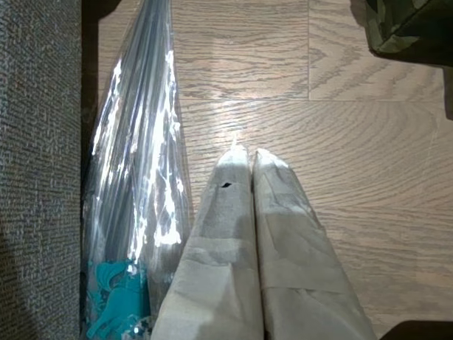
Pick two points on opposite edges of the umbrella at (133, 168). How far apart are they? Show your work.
True span ≈ 11.0 cm
Edge pixels: (89, 168), (185, 169)
Apparent span = √((185 - 89)² + (169 - 168)²) = 96 px
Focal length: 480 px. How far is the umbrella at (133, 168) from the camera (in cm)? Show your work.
Distance from the camera = focal length · true span / apparent span = 480 · 11.0 / 96 = 55.0 cm
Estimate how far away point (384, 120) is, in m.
0.589
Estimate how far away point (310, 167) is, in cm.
59.0
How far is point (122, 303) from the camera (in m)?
0.499
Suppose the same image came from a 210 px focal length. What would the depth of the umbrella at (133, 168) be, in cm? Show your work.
Distance from the camera = focal length · true span / apparent span = 210 · 11.0 / 96 = 24.1 cm
